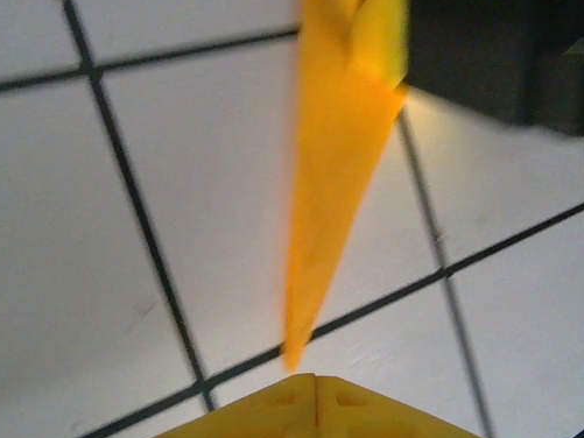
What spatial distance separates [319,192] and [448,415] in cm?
10.2

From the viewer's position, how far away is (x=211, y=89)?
147 millimetres

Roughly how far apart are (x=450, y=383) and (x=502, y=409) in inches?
1.23

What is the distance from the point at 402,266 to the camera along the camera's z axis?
0.172m

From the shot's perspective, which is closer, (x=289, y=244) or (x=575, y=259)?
(x=289, y=244)

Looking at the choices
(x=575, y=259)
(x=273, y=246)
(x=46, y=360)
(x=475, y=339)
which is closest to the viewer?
(x=46, y=360)

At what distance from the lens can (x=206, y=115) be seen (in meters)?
0.146

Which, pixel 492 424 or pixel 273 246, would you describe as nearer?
pixel 273 246

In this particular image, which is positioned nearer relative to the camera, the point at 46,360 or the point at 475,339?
the point at 46,360

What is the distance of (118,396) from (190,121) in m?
0.085

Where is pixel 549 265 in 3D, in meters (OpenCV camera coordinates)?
(0.115, 0.020, 0.200)

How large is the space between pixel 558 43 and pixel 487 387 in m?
0.136

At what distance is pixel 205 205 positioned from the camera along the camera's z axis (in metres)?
0.146

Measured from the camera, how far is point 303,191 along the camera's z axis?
0.157 m

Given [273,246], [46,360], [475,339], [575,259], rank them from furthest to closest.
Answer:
1. [575,259]
2. [475,339]
3. [273,246]
4. [46,360]

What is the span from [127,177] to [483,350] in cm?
15.0

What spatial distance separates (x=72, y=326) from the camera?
131 mm

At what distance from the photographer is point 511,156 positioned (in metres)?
0.193

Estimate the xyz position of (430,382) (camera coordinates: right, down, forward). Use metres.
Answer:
(0.054, 0.063, 0.174)

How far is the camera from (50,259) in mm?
129

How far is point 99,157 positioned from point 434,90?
0.315ft

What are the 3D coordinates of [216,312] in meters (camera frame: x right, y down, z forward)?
(-0.024, 0.030, 0.146)

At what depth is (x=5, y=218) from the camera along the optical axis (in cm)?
12.5
